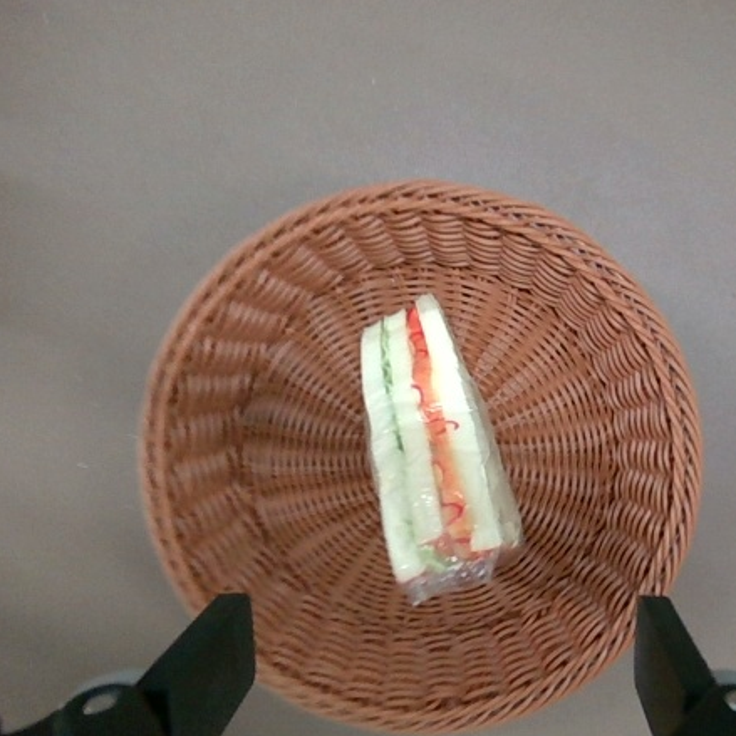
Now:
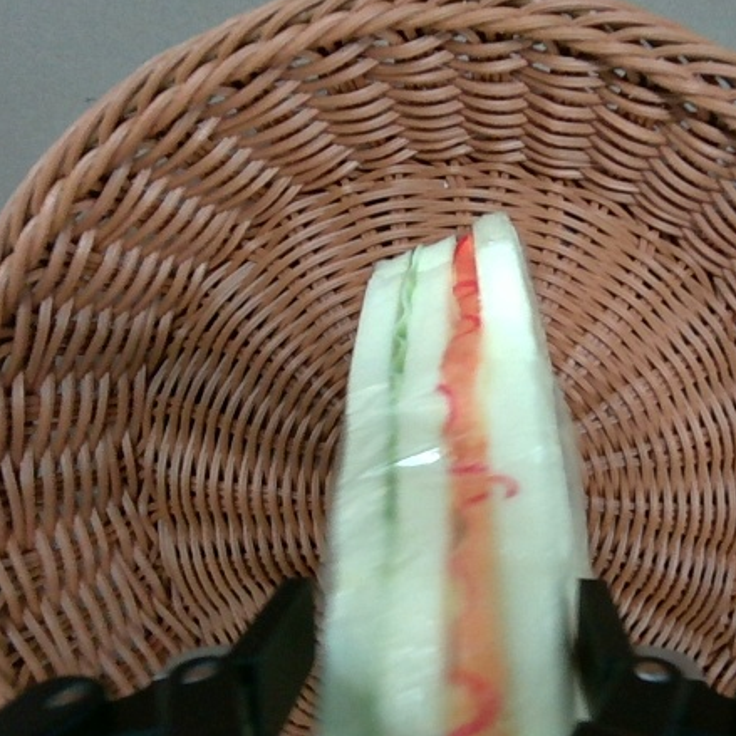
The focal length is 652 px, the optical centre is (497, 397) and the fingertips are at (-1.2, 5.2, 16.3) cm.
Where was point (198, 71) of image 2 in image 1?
[258, 251]
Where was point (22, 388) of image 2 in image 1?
[182, 425]
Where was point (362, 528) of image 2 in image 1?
[388, 455]
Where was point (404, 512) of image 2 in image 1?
[406, 444]
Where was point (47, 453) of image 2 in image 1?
[195, 460]
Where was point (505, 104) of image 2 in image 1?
[416, 237]
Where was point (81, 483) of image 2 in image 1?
[212, 477]
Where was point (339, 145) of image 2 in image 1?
[331, 270]
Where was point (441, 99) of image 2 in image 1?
[381, 240]
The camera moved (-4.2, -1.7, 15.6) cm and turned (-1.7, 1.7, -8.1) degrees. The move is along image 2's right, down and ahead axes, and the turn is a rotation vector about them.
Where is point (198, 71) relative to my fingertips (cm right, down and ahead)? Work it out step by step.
Same point in image 1: (258, 251)
Lens distortion: small
With the camera's turn undone = (258, 251) rotated by (1.7, -1.7, 8.1) degrees = (259, 195)
Shift in y = 195 - 71 = 124 px
Pixels from centre = 195 - 397 = -202 px
Depth = (focal length * move down - pixels from centre * move ahead) / shift = (652 * (-1.7) - (-202) * 15.6) / 124 = (-1108.4 - (-3151.2)) / 124 = 2042.8 / 124 = 16.5 cm
Right of the camera = (x - centre x) * depth / focal length = (198 - 497) * 16.5 / 652 = -7.6 cm
Down from the camera = (y - centre y) * depth / focal length = (71 - 397) * 16.5 / 652 = -8.2 cm
Offset = (right, down, depth) - fingertips = (-7.6, -8.2, 16.5) - (-1.2, 5.2, 16.3) = (-6.4, -13.4, 0.2) cm
Between the fingers? no
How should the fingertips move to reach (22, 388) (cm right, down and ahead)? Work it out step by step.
Same point in image 1: (182, 425)
Lens distortion: small
With the camera's turn undone = (182, 425) rotated by (1.7, -1.7, 8.1) degrees = (158, 359)
Shift in x = 158 - 22 = 136 px
Pixels from centre = 158 - 497 = -339 px
Depth = (focal length * move right - pixels from centre * move ahead) / shift = (652 * (-4.2) - (-339) * 15.6) / 136 = (-2738.4 - (-5288.4)) / 136 = 2550 / 136 = 18.8 cm
Right of the camera = (x - centre x) * depth / focal length = (22 - 497) * 18.8 / 652 = -13.7 cm
Down from the camera = (y - centre y) * depth / focal length = (388 - 397) * 18.8 / 652 = -0.3 cm
Offset = (right, down, depth) - fingertips = (-13.7, -0.3, 18.8) - (-1.2, 5.2, 16.3) = (-12.5, -5.5, 2.5) cm
Between the fingers? no
